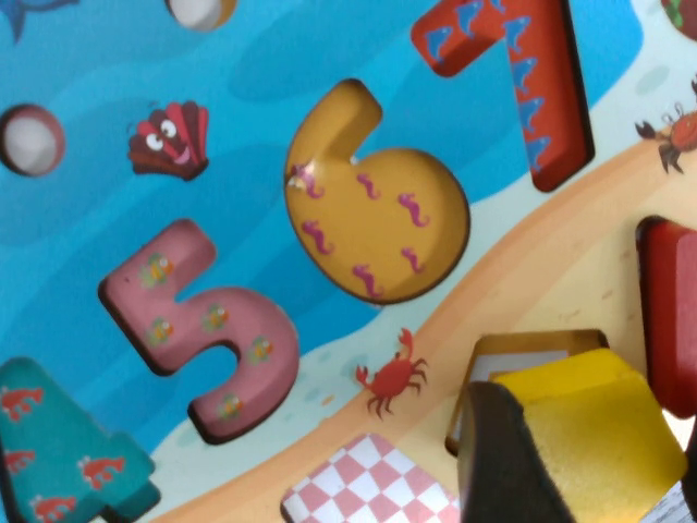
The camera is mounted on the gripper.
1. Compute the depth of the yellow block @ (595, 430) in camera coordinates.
Maybe 11 cm.
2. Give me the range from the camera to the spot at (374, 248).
About 12 cm.
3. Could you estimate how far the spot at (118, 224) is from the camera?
12 cm, roughly.
